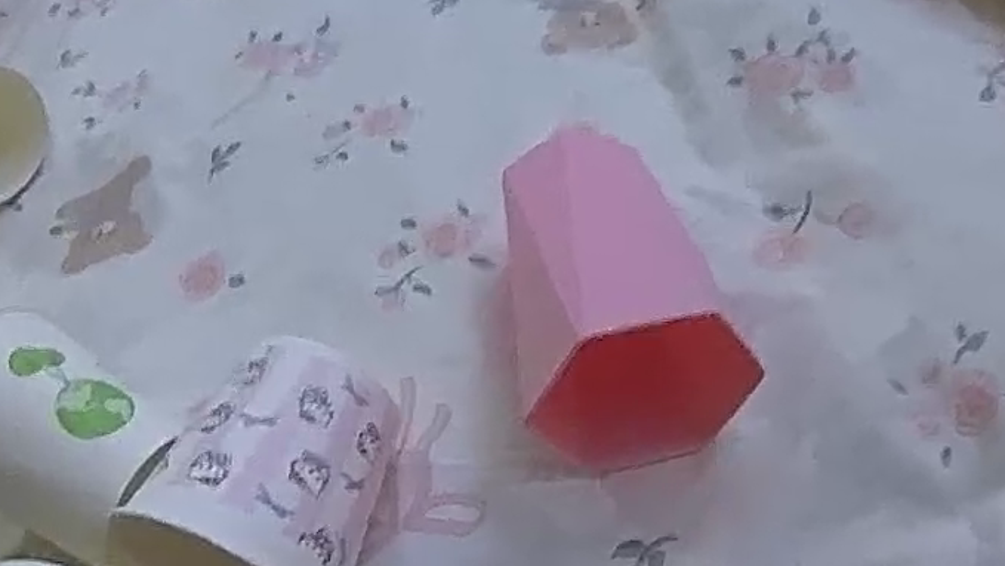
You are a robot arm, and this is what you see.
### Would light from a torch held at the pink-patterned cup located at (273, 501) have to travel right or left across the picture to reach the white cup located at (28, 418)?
left

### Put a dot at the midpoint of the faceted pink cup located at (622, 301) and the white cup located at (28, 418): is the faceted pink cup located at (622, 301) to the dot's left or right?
right

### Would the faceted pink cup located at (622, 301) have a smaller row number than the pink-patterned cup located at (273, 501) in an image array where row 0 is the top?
yes

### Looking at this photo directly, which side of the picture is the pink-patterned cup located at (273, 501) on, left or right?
left

